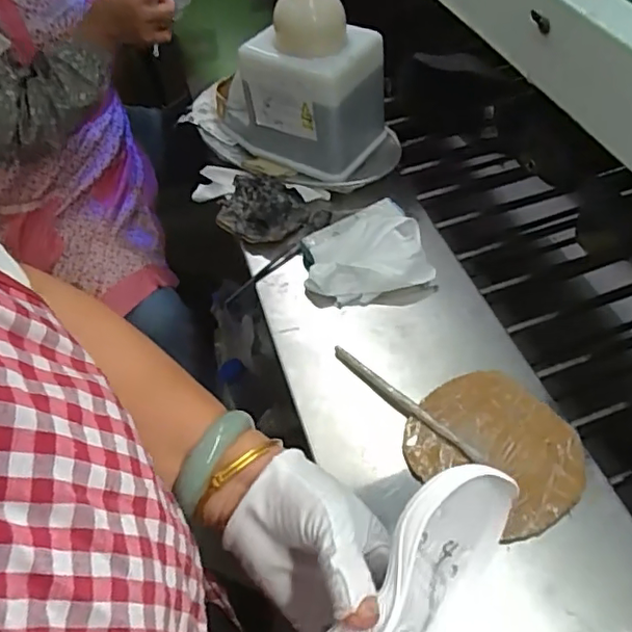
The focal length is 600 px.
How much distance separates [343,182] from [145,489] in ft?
1.960

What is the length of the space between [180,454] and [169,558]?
0.097 metres

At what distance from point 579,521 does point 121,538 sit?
0.418 m

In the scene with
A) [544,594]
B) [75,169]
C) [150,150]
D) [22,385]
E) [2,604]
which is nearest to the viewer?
[2,604]

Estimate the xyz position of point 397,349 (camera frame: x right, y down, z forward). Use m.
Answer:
(0.091, 0.035, 0.659)

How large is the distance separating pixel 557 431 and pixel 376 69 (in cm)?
52.2

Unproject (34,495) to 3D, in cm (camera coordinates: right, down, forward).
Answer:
(-10.1, 6.4, 23.3)

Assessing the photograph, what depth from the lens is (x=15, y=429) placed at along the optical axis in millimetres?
234

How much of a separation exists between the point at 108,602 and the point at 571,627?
15.45 inches

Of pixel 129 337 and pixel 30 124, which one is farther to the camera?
pixel 30 124

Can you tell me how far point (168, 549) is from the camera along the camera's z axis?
284 mm

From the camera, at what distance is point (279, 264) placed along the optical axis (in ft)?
2.496

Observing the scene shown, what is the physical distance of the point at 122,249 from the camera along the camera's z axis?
113.1cm

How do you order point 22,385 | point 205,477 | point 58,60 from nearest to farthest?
1. point 22,385
2. point 205,477
3. point 58,60

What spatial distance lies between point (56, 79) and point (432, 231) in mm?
622

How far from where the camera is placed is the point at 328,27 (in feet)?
2.355

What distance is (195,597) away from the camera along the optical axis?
0.313 m

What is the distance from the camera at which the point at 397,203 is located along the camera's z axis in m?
0.761

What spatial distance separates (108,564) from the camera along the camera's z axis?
246 mm

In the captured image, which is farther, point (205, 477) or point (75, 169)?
point (75, 169)

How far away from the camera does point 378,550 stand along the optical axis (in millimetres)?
353

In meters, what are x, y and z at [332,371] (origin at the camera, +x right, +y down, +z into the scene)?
(0.019, 0.058, 0.651)

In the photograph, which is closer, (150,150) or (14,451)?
(14,451)
